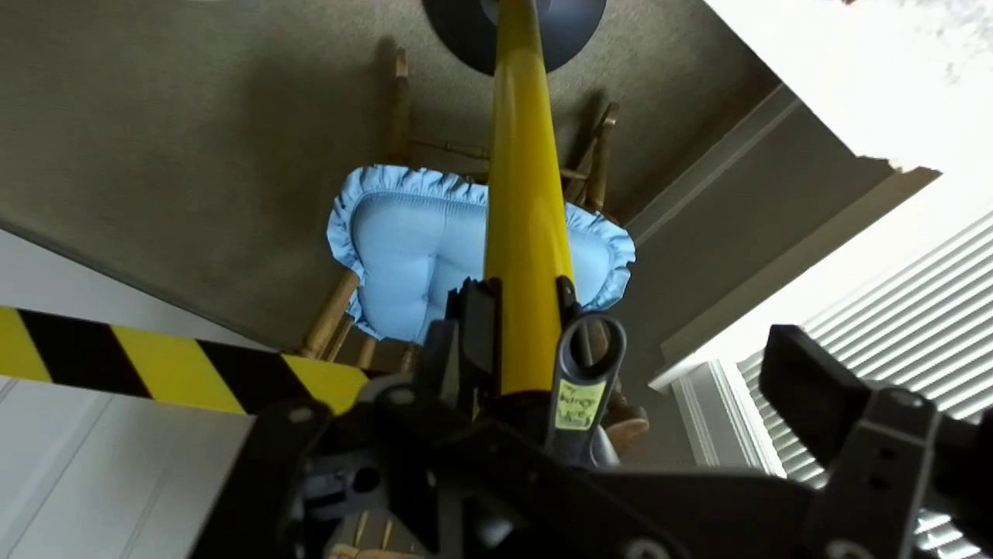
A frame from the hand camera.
The yellow post near (529,261) — depth? (Unit: cm) Use a full sentence.

The distance between the camera and the yellow post near (529,261) comes out to 36.3cm.

How broad is the small yellow label near (580,397)? (Unit: cm) Use a full sentence.

For the small yellow label near (580,397), the width is 1.6cm.

Tell me the distance from the camera to the small yellow label near (580,397). (Unit: cm) Use a full sentence.

The distance between the lens and the small yellow label near (580,397) is 21.7cm.

How distant is the yellow post near (529,261) from the small yellow label near (580,397)? (Unit: cm) Use a full sentence.

Between the small yellow label near (580,397) and the yellow post near (529,261), the distance is 15.8cm.

